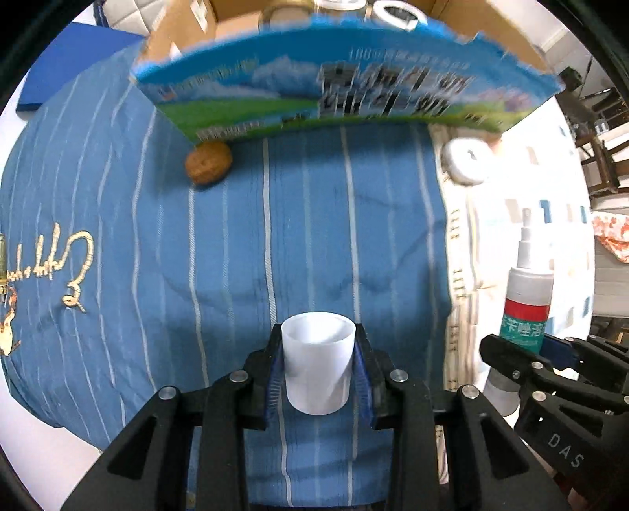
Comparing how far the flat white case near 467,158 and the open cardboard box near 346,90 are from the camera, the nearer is the open cardboard box.
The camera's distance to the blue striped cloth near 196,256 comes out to 17 cm.
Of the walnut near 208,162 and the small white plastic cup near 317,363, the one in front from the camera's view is the small white plastic cup.
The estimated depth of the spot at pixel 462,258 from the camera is 17 cm.
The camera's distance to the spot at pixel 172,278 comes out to 17 cm.
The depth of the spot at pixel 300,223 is 17 cm.
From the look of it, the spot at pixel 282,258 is 17 cm from the camera.
